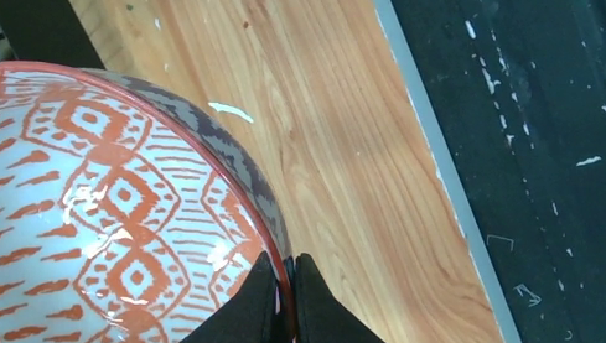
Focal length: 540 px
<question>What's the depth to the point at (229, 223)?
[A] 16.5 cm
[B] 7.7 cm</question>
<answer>[A] 16.5 cm</answer>
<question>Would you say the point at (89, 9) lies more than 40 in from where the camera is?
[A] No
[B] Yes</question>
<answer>[A] No</answer>
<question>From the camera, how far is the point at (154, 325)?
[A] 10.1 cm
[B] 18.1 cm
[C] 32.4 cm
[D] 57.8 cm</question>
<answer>[B] 18.1 cm</answer>
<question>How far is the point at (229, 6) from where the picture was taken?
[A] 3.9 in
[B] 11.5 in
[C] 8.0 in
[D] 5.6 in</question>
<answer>[B] 11.5 in</answer>
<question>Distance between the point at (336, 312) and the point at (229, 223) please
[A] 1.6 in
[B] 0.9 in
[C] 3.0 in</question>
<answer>[C] 3.0 in</answer>
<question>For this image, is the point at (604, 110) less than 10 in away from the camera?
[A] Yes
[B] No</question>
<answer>[A] Yes</answer>
